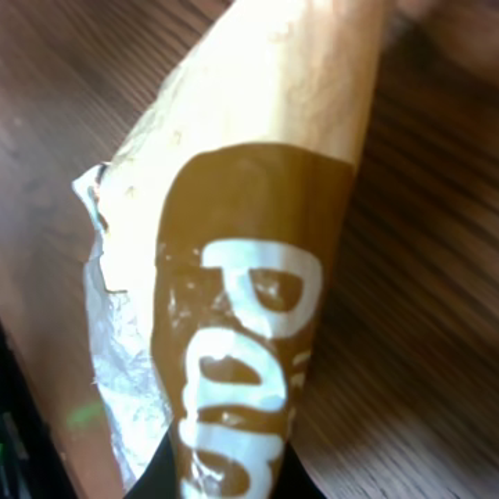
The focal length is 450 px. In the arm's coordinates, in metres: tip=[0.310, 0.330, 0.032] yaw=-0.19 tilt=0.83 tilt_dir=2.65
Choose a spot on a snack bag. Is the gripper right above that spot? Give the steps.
Snack bag: at (221, 189)
Where the gripper would land: (349, 354)
Error right in the image ≈ 0.011 m, after correcting for the viewing angle (in raw pixels, the point is left of the landing spot)
Error up in the image ≈ 0.048 m
Image right, in the arm's axes = (cos(yaw), sin(yaw)) = (cos(-0.19), sin(-0.19)) = (0.982, -0.189)
Image up, in the arm's axes = (-sin(yaw), cos(yaw)) = (0.189, 0.982)
Move = error right × image right + error up × image up = 0.011 × (0.982, -0.189) + 0.048 × (0.189, 0.982) = (0.020, 0.045) m
Goal = tip + move = (0.310, 0.330) + (0.020, 0.045) = (0.330, 0.375) m
Distance to move = √(0.020² + 0.045²) = 0.049 m
Lined up (within 0.02 m)? 0.049 ≥ 0.02, so no
